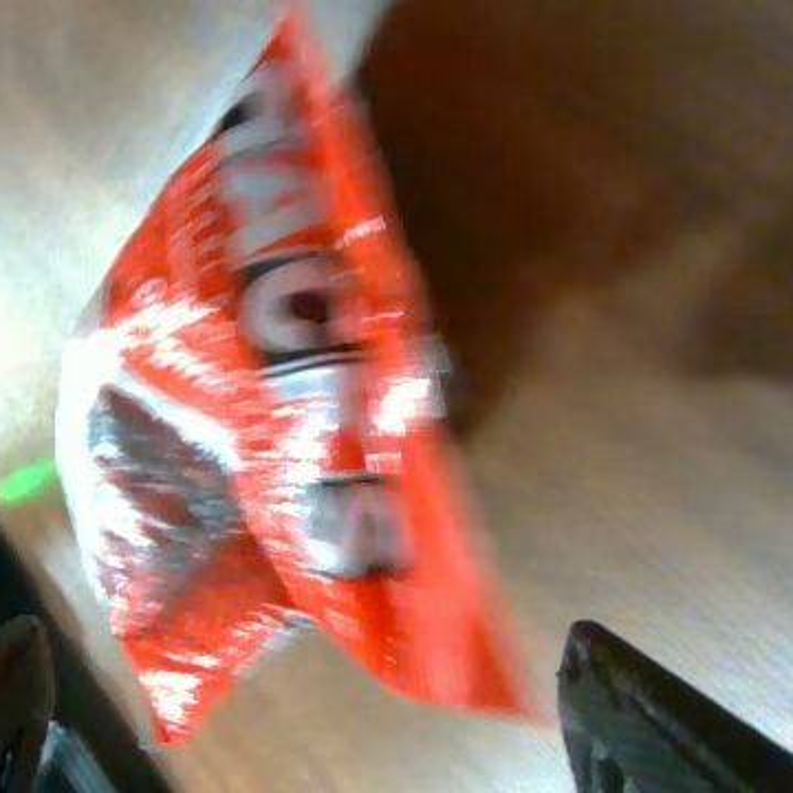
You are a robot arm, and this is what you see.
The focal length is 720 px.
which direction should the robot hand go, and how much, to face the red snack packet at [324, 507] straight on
Right 0.3cm, then up 1.2cm

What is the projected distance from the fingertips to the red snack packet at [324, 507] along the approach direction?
1.8cm

